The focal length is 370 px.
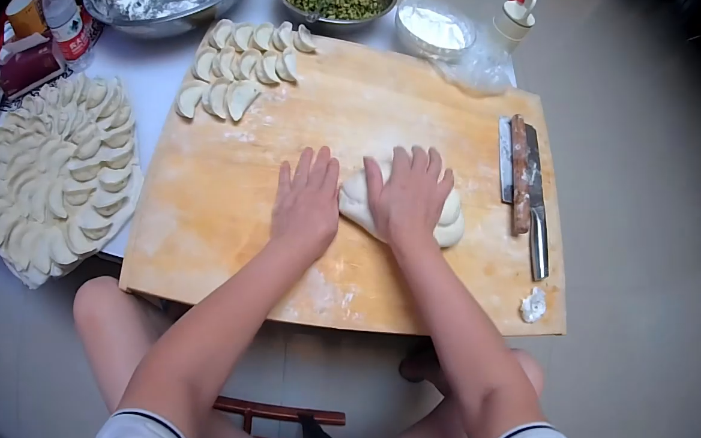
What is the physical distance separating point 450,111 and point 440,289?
14.18 inches

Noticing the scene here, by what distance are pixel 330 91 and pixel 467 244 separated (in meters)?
0.337

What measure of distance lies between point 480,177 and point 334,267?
288 mm

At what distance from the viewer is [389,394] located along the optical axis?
0.870 metres

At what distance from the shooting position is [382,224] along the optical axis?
1.524 ft

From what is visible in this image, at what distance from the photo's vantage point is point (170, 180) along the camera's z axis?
0.489m

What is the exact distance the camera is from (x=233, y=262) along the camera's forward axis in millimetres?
466

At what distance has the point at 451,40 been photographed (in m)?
0.706

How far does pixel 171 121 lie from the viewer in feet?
1.672

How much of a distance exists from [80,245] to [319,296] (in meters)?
0.372

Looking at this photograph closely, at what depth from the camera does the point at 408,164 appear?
48.1 cm

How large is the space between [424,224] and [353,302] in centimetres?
14.4

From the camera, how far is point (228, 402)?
77.0 centimetres

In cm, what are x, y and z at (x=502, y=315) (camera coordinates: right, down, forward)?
(22.6, 15.1, 51.2)

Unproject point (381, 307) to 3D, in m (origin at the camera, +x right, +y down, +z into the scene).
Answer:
(0.041, 0.119, 0.488)

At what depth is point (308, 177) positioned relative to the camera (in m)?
0.517

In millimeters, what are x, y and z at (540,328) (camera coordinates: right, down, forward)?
(296, 181, 514)
